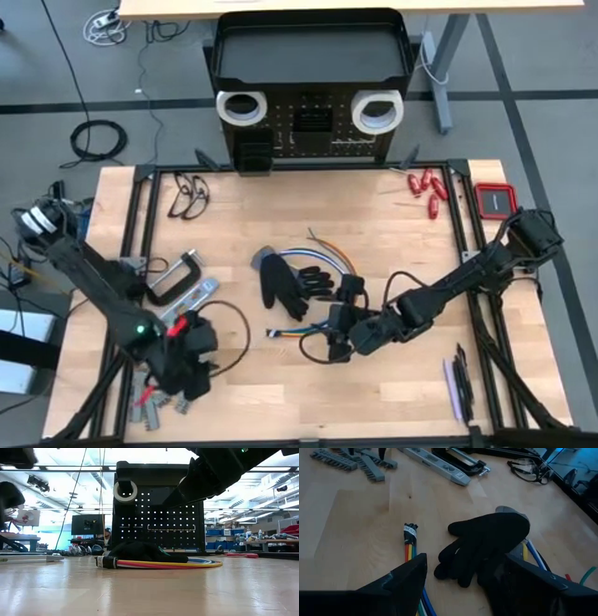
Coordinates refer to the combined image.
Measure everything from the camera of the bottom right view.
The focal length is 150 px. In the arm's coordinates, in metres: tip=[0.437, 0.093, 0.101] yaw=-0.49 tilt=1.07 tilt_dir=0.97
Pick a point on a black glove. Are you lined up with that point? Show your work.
Black glove: at (490, 543)
Going straight down, the gripper lands at: (441, 602)
Offset right in the picture: about 0.063 m
Offset up in the picture: about 0.075 m
Picture right, in the arm's axes = (cos(yaw), sin(yaw)) = (cos(-0.49), sin(-0.49)) = (0.882, -0.471)
Picture up, in the arm's axes = (-sin(yaw), cos(yaw)) = (0.471, 0.882)
Move = offset right * picture right + offset up * picture up = 0.063 * (0.882, -0.471) + 0.075 * (0.471, 0.882) = (0.091, 0.036) m
New position = tip + move = (0.437, 0.093) + (0.091, 0.036) = (0.528, 0.129) m
Length of the move = sqrt(0.091^2 + 0.036^2) = 0.098 m
Lined up (within 0.02 m)? 0.098 >= 0.02, so no
